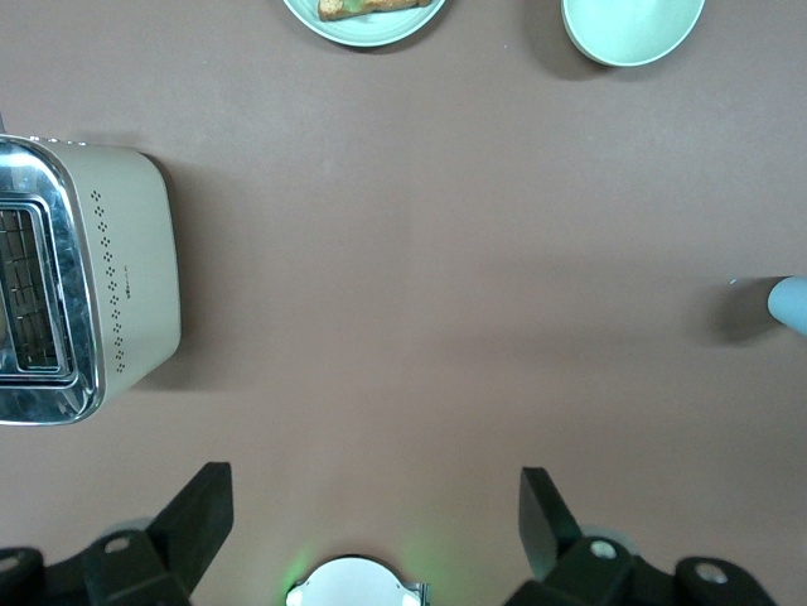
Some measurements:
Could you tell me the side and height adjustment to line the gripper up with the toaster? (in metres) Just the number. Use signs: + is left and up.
[0.258, 0.087]
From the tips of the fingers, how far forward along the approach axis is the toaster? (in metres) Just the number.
0.252
